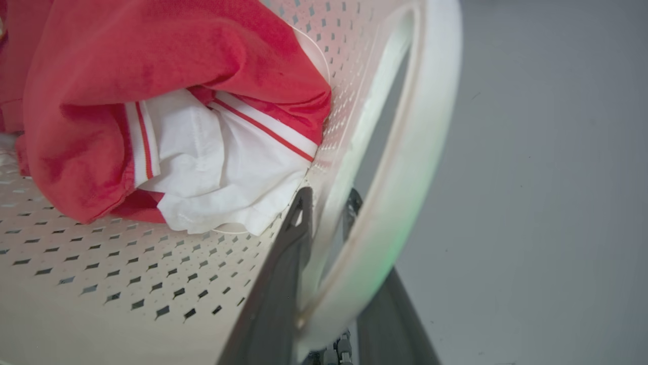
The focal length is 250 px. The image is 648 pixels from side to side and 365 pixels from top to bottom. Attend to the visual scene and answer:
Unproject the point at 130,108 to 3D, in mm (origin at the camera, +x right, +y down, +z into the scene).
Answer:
(-118, -44, 151)

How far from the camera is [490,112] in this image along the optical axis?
44.4 cm

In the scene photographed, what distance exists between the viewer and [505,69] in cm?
44.6

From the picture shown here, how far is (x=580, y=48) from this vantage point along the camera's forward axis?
0.445m

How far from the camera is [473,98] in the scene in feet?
1.453

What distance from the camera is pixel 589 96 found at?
44.8cm

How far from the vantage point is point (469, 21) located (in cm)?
44.3

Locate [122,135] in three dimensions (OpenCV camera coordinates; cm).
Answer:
(-12.7, -2.8, 15.5)

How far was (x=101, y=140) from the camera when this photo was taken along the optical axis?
0.147 meters

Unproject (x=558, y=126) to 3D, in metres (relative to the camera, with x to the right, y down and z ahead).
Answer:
(0.445, -0.099, 0.449)

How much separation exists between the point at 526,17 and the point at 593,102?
0.208 metres

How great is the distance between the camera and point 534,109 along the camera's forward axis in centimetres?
44.8

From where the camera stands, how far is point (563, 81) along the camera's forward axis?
447 millimetres
